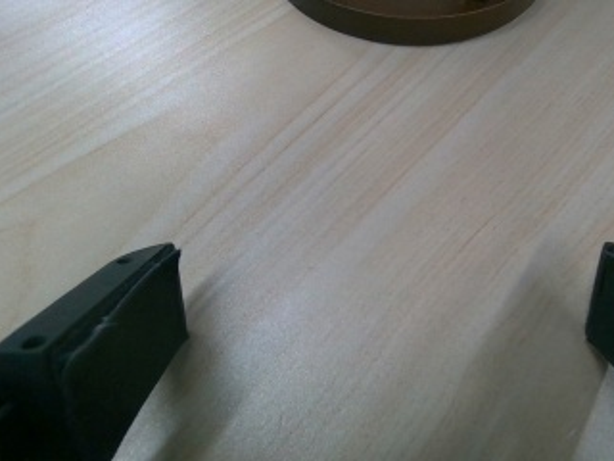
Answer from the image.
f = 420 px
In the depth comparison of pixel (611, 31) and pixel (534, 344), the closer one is pixel (534, 344).
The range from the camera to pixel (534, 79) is 12.5 centimetres.
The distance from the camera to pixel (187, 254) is 10.9 centimetres.
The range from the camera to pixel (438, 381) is 9.0 centimetres.
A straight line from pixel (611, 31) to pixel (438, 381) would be 13.4 centimetres long.
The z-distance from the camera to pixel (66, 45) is 14.7 centimetres.
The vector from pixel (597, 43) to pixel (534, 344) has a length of 10.8 centimetres.
